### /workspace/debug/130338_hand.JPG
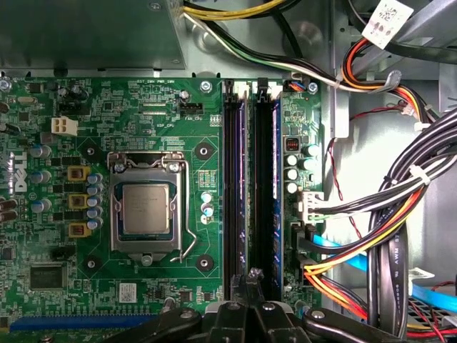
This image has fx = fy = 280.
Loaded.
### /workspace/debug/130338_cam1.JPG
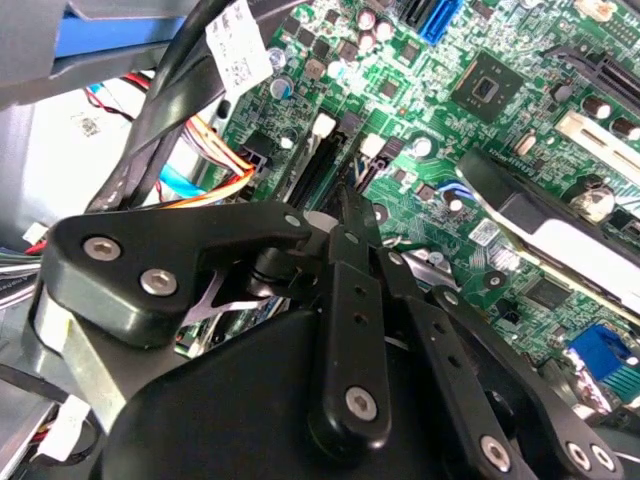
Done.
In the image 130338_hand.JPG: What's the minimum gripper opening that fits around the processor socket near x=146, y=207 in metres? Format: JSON {"answer_m": 0.029}
